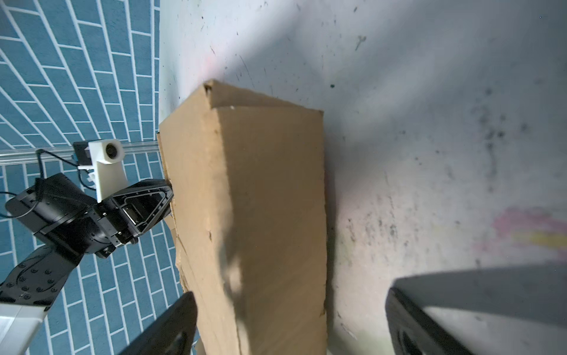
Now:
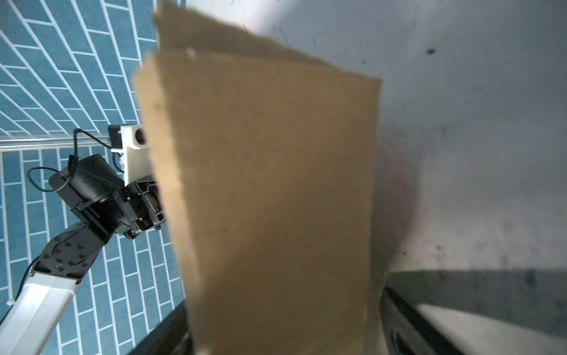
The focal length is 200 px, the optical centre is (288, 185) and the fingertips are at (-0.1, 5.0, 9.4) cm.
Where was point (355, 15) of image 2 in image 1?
[289, 55]
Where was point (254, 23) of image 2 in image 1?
[220, 49]
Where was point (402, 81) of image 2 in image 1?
[319, 104]
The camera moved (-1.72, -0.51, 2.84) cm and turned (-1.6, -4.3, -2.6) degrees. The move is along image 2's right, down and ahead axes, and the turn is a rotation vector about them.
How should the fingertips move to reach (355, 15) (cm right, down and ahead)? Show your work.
In image 1: (289, 55)
Lens distortion: small
Corrected for the turn = (289, 55) rotated by (1.6, 4.3, 2.6) degrees = (310, 47)
Parallax in x = 310 - 355 = -45 px
Pixels from centre = 310 - 288 = 22 px
Depth = (focal length × move right - pixels from centre × move ahead) / parallax = (200 × (-1.72) - 22 × 2.84) / (-45) = (-344 - 62.48) / (-45) = -406.48 / (-45) = 9.0 cm
Right of the camera ≈ 3.0 cm
Down from the camera ≈ -7.2 cm
From the fingertips = (right, down, depth) - fingertips = (3.0, -7.2, 9.0) - (-0.1, 5.0, 9.4) = (3.1, -12.2, -0.4) cm
Between the fingers? no
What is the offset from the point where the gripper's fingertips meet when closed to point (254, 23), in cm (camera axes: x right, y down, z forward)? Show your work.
In image 1: (220, 49)
Lens distortion: small
Corrected for the turn = (220, 49) rotated by (1.6, 4.3, 2.6) degrees = (241, 41)
Parallax in y = 41 - 23 = 18 px
Pixels from centre = 41 - 185 = -144 px
Depth = (focal length × move down - pixels from centre × move ahead) / parallax = (200 × (-0.51) - (-144) × 2.84) / 18 = (-102 - (-408.96)) / 18 = 306.96 / 18 = 17.1 cm
Right of the camera ≈ -2.9 cm
Down from the camera ≈ -13.0 cm
From the fingertips = (right, down, depth) - fingertips = (-2.9, -13.0, 17.1) - (-0.1, 5.0, 9.4) = (-2.8, -18.0, 7.7) cm
Between the fingers? no
